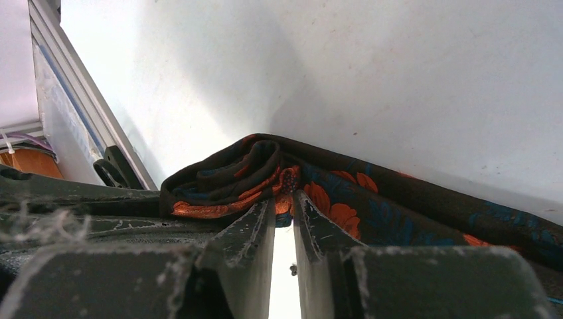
Prompt: which is deeper the point at [511, 92] or the metal frame rail @ [93, 98]
Response: My answer is the metal frame rail @ [93, 98].

Prompt: Work out how far the point at [230, 106] is from the camera's viewpoint.
Response: About 17.5 cm from the camera.

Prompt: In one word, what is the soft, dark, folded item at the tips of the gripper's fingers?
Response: Fabric

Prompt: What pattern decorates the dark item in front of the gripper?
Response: Orange-red flowers with teal leaf-like shapes

Prompt: What is the distance between the camera and the point at [532, 249]?
Response: Estimated at 9.4 cm.

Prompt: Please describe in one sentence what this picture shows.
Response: A black two-fingered gripper is at a folded piece of dark floral fabric lying on a plain white surface, with a metal rail along the left side.

